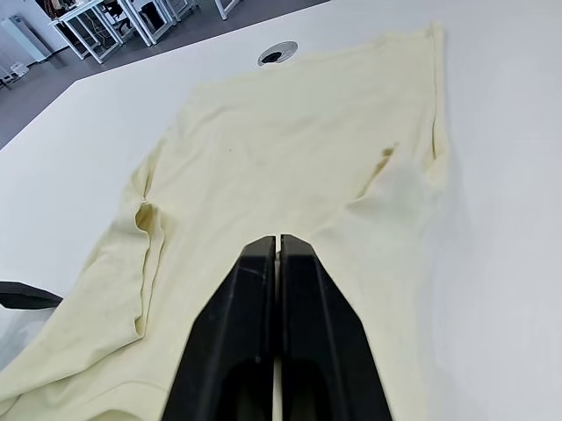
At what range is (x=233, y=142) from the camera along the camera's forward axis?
0.283 metres

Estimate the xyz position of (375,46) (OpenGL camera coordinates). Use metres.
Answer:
(0.104, 0.195, -0.292)

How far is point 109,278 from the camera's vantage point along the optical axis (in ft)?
0.743

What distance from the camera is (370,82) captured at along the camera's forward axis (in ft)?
0.848

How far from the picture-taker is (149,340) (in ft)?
0.615

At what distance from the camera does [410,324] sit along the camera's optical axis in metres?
0.135

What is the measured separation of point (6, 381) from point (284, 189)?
0.815 ft

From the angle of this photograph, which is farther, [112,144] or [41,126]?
[41,126]

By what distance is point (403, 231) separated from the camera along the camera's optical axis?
16.0 cm

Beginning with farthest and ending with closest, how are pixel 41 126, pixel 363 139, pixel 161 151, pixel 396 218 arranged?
pixel 41 126
pixel 161 151
pixel 363 139
pixel 396 218

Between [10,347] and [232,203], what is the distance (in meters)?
0.229

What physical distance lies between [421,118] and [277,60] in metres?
0.234

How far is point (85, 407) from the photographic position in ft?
0.558

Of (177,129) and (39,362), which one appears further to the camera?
(177,129)

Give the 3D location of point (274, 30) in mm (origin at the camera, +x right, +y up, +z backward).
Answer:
(-10, 311, -425)

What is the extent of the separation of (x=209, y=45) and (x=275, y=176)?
41.5cm

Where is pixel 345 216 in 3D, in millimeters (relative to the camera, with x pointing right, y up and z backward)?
(43, 6, -178)

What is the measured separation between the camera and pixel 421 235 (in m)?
0.156

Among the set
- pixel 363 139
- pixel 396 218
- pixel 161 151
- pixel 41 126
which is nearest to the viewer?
pixel 396 218

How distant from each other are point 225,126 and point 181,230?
0.142m

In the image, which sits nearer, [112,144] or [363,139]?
[363,139]

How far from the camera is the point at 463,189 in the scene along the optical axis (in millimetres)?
165

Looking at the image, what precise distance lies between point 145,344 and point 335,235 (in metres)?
0.152
